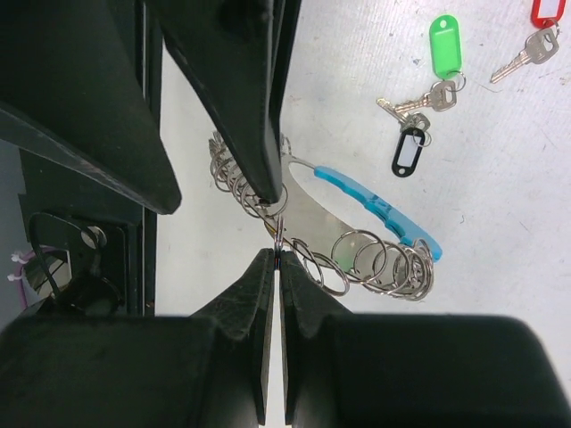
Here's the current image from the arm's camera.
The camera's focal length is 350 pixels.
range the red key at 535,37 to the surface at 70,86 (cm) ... 34
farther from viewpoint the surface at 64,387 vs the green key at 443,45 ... green key at 443,45
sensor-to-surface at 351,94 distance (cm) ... 31
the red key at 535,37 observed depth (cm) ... 28
